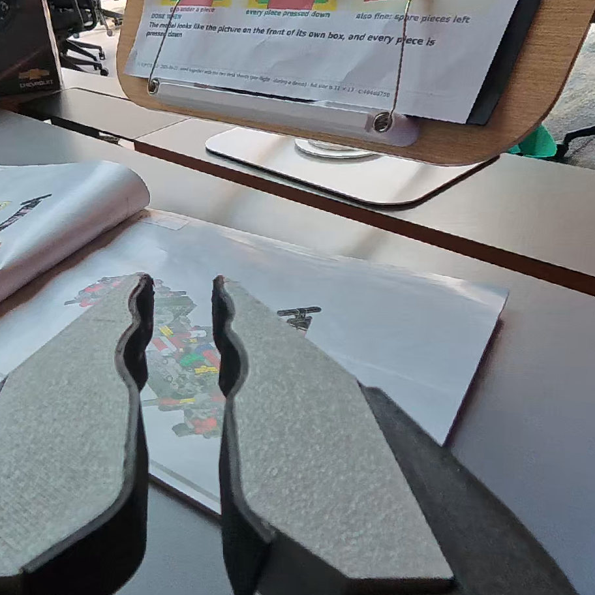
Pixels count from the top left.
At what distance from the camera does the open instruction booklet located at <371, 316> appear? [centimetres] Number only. 29.6
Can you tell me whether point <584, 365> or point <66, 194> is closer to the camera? point <584, 365>
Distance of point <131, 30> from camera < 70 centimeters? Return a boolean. True
